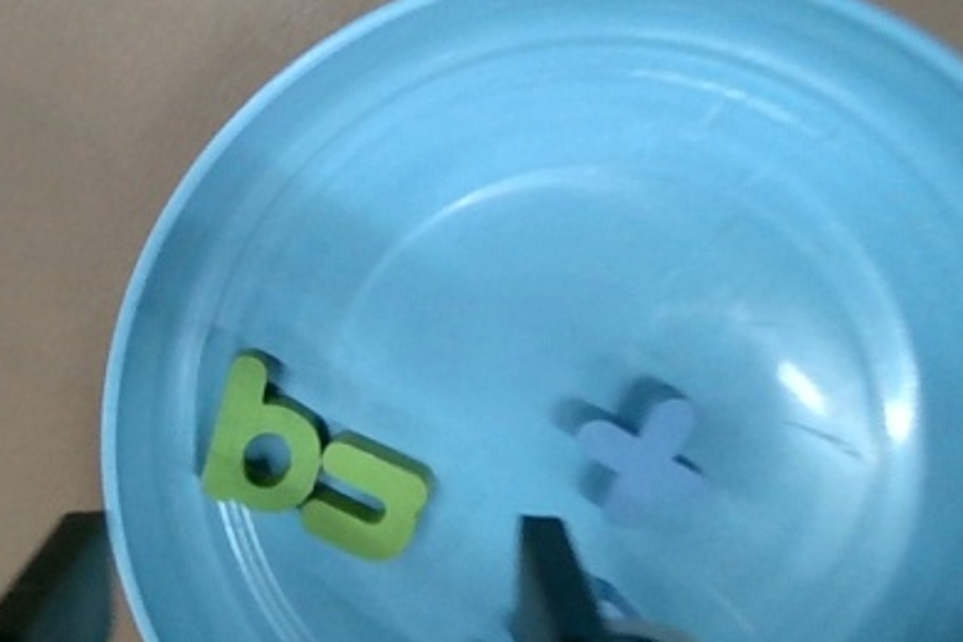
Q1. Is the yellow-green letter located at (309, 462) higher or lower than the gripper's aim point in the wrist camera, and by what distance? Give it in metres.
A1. 0.009 m up

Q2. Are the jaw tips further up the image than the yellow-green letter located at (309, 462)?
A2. no

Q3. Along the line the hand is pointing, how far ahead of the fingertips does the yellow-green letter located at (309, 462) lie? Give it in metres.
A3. 0.041 m

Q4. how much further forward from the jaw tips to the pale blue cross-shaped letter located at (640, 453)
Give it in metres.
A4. 0.035 m

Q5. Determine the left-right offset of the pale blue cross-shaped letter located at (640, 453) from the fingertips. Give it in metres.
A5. 0.066 m to the right

